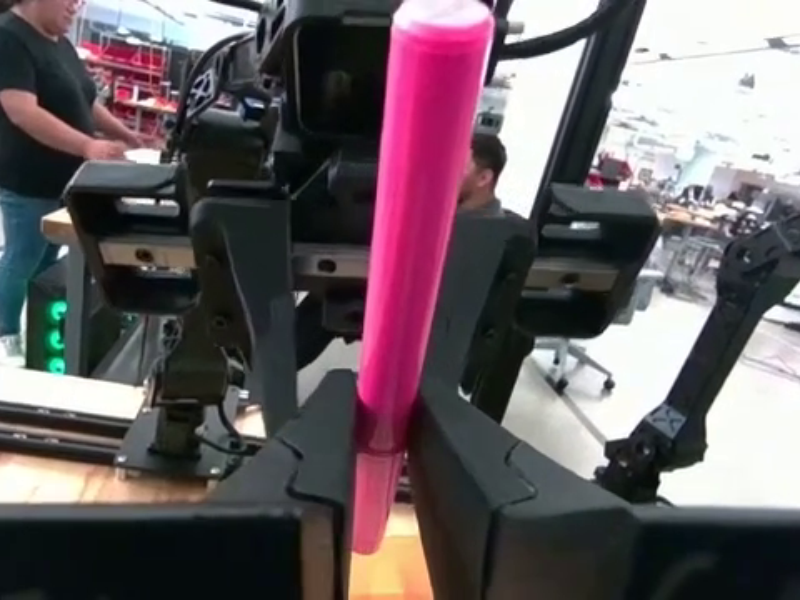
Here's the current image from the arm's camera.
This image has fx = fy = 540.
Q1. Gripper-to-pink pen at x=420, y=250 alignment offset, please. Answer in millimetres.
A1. right: 1, then up: 37

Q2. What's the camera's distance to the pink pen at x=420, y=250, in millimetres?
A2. 74

